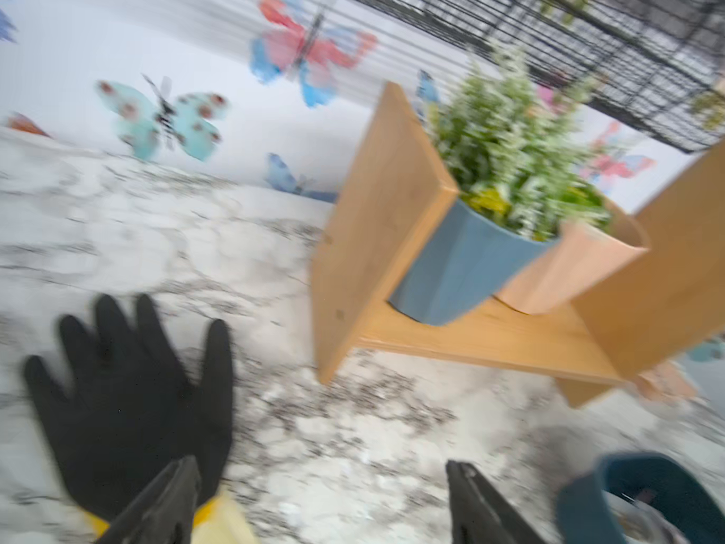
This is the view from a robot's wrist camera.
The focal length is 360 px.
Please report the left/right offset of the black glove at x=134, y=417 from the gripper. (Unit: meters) left 0.132
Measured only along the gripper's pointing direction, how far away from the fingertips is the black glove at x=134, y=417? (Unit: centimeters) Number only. 12.4
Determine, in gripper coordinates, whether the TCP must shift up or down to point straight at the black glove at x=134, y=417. down
